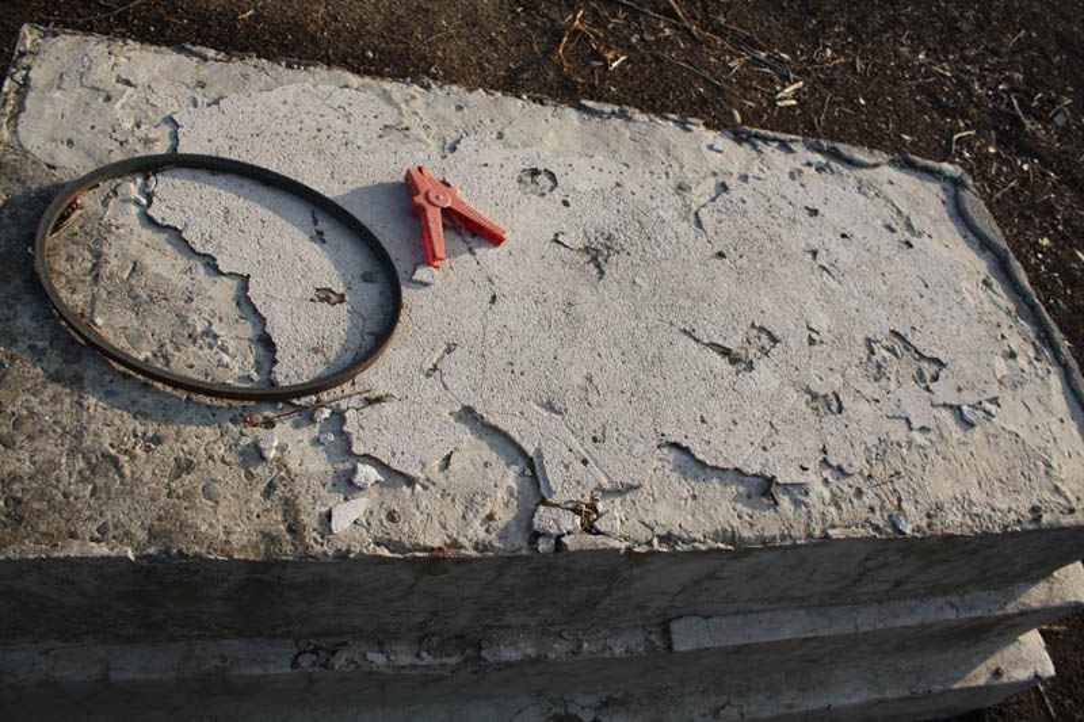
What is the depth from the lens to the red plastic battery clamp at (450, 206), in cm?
110.4
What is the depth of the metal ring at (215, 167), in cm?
103.6
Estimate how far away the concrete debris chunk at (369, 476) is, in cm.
99.8
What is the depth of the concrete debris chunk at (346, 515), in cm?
98.4
